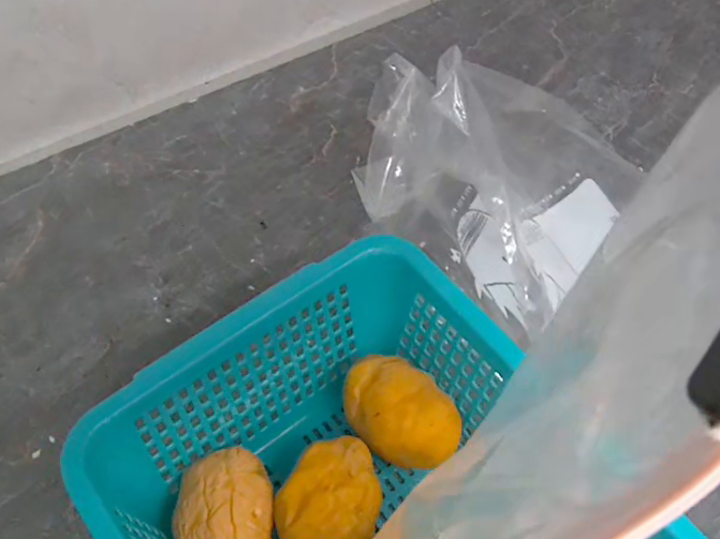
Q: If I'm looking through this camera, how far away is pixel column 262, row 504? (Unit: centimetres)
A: 44.5 centimetres or so.
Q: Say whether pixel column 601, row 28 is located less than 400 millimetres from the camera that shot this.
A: No
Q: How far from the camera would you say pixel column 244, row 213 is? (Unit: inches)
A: About 25.6 inches.
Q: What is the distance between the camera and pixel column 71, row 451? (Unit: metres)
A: Around 0.398 metres.
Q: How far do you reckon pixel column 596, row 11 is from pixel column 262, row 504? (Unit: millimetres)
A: Just about 651 millimetres.
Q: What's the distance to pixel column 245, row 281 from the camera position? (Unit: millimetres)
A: I'd estimate 607 millimetres.
